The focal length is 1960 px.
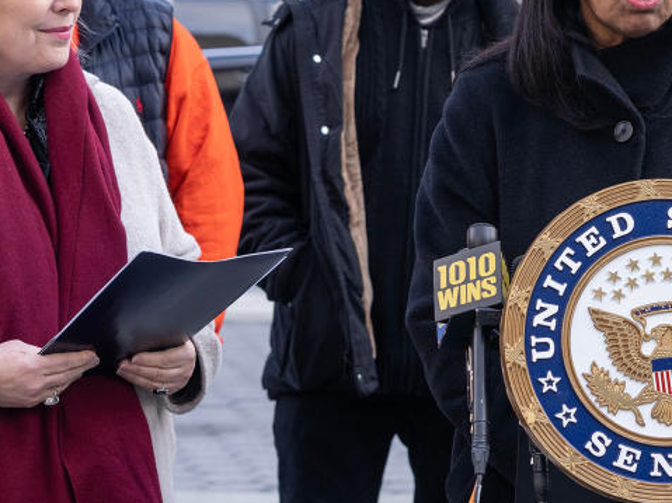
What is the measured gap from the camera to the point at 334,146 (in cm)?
433

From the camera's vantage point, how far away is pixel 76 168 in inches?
122

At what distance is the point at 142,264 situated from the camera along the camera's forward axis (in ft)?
9.23

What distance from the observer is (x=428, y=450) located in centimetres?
440

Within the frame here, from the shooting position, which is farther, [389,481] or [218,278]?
[389,481]

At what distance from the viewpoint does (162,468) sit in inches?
128

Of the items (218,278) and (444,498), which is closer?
(218,278)

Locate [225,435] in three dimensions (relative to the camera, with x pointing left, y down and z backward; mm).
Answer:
(446, 741, -7953)

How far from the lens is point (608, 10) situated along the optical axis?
279 centimetres

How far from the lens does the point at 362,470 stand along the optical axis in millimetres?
4487

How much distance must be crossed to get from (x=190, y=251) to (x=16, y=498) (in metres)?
0.60

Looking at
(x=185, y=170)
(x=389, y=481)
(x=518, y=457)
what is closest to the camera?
(x=518, y=457)

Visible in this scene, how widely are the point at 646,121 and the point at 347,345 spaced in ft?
5.21

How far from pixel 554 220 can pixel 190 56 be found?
1731 millimetres

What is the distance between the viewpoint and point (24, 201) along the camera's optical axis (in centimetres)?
304

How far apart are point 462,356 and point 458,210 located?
0.22 meters

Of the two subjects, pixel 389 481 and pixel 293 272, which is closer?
pixel 293 272

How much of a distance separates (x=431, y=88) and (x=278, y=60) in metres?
0.37

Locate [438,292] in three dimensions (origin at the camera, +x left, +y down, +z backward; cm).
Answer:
(-14, 5, -260)

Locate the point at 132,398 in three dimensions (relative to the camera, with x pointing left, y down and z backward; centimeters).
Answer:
(32, 24, -316)

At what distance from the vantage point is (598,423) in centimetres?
251

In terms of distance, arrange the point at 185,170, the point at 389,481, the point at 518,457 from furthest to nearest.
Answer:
the point at 389,481
the point at 185,170
the point at 518,457

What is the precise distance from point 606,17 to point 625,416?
0.62 m
